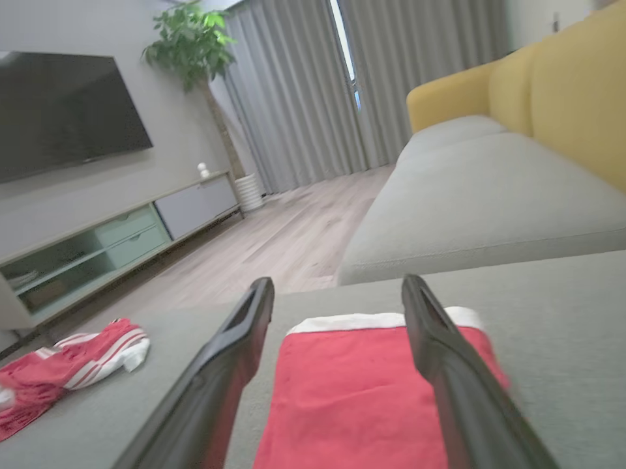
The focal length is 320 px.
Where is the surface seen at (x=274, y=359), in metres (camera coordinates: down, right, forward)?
(0.137, -0.043, 0.347)

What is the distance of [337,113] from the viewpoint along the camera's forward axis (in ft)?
12.118

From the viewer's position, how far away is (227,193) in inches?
124.39

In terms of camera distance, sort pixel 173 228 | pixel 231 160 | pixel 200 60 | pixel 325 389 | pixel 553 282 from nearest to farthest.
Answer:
pixel 325 389
pixel 553 282
pixel 173 228
pixel 200 60
pixel 231 160

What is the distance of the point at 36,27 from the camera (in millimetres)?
2271

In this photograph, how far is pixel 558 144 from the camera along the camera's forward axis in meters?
0.998

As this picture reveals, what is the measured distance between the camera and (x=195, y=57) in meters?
3.118

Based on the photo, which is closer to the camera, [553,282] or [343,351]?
[343,351]

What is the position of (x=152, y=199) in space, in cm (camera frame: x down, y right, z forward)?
(-24.6, -115.1, 240.7)

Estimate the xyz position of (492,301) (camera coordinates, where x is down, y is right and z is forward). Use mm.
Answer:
(71, 190, 323)

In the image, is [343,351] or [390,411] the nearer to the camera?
[390,411]

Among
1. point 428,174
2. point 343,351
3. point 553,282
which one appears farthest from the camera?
point 428,174

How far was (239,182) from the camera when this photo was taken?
3.476 meters

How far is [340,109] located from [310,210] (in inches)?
60.21

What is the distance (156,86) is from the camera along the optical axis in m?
3.098

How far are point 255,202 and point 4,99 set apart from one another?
6.798ft

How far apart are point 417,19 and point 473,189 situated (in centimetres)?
314.2

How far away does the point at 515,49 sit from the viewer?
2761mm

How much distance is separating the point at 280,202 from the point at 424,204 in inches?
113.74

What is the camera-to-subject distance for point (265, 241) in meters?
2.285

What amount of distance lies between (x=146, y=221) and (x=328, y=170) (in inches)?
87.70

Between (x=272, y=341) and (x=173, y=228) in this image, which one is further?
(x=173, y=228)

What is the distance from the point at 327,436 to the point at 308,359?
72 millimetres
